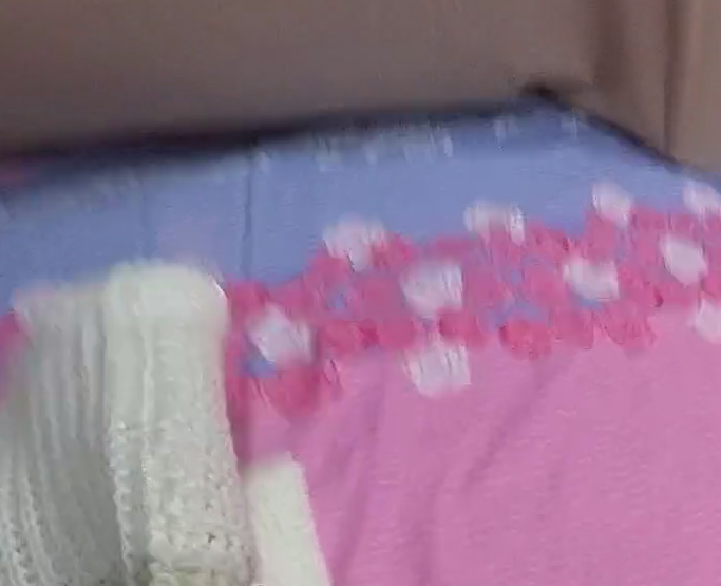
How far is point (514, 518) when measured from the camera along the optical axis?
26.8 cm

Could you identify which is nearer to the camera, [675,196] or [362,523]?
[362,523]

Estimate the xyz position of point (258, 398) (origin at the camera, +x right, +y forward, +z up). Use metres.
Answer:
(-0.050, 0.316, -0.052)

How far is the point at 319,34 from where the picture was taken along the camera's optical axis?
0.447 m

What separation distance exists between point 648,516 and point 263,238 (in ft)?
0.908

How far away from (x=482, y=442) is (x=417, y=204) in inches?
7.61

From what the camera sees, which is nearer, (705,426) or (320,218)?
(705,426)

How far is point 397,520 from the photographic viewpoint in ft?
0.871

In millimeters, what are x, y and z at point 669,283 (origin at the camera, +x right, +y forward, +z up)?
(206, 402, 17)

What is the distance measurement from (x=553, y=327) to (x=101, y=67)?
351mm

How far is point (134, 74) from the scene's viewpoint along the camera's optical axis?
1.477ft

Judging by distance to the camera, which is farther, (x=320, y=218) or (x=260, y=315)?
(x=320, y=218)

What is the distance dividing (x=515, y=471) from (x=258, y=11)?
1.094 feet

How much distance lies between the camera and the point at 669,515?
0.272 metres

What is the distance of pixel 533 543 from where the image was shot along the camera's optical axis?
25.9 centimetres

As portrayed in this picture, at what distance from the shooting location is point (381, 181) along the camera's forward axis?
46.6 centimetres

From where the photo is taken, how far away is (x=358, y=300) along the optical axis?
1.219 feet

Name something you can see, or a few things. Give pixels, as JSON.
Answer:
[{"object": "white knit garment", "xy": [179, 480]}]
